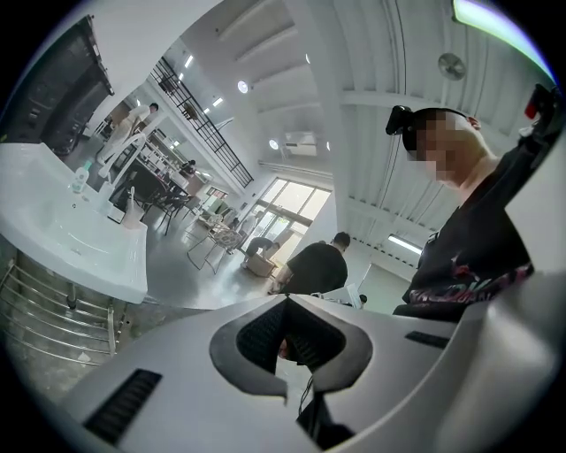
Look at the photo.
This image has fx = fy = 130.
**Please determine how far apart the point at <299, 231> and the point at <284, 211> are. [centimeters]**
112.6 cm

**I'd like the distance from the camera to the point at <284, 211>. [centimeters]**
545.2 cm

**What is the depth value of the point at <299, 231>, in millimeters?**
4928 mm

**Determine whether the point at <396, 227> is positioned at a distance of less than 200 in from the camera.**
yes

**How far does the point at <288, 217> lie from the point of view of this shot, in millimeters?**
5319 mm

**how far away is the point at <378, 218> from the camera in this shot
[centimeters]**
223.1 cm

